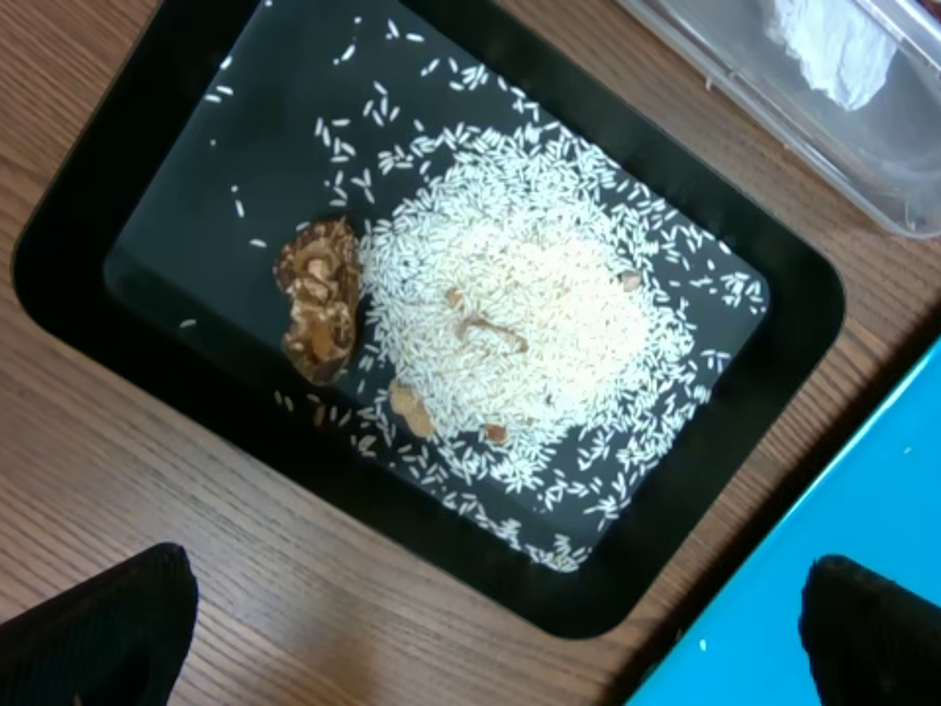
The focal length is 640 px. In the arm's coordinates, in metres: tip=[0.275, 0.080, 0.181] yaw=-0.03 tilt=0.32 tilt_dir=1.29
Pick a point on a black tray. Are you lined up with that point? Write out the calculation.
Black tray: at (167, 255)
Going straight down, the gripper lands at: (465, 370)
Gap right in the image ≈ -0.122 m
Gap up in the image ≈ 0.048 m
Image right, in the arm's axes = (cos(yaw), sin(yaw)) = (cos(-0.03), sin(-0.03)) = (1.000, -0.030)
Image up, in the arm's axes = (-sin(yaw), cos(yaw)) = (0.030, 1.000)
Move = gap right × image right + gap up × image up = -0.122 × (1.000, -0.030) + 0.048 × (0.030, 1.000) = (-0.121, 0.052) m
Goal = tip + move = (0.275, 0.080) + (-0.121, 0.052) = (0.154, 0.132) m
Distance to move = √((-0.121)² + 0.052²) = 0.132 m
Lined up (within 0.02 m)? 0.132 ≥ 0.02, so no
